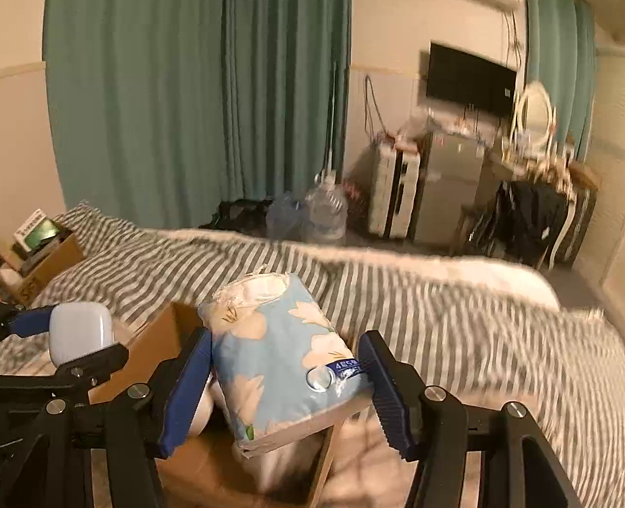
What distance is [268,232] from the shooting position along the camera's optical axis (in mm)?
1937

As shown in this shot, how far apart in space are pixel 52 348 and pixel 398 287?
45.6 centimetres

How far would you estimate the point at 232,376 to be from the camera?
97 mm

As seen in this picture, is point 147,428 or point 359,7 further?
point 359,7

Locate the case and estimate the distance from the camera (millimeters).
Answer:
[81, 333], 137 millimeters

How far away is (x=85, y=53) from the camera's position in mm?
643

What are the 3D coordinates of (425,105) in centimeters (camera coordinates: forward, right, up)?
(188.3, 84.6, 107.5)

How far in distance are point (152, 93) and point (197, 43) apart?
0.629m

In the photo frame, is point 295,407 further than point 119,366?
No

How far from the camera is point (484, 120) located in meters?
1.849

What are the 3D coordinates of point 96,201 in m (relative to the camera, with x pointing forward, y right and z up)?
(0.914, -0.825, 0.206)

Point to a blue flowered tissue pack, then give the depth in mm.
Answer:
(288, 362), 99 mm

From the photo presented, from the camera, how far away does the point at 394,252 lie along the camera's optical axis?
1.902 meters

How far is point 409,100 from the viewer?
188.5 centimetres

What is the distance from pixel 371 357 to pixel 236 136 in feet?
7.629

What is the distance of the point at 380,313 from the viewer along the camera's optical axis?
415mm

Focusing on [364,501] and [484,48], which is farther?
[484,48]

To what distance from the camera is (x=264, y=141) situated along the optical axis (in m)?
2.195

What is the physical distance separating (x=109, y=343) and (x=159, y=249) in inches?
16.72
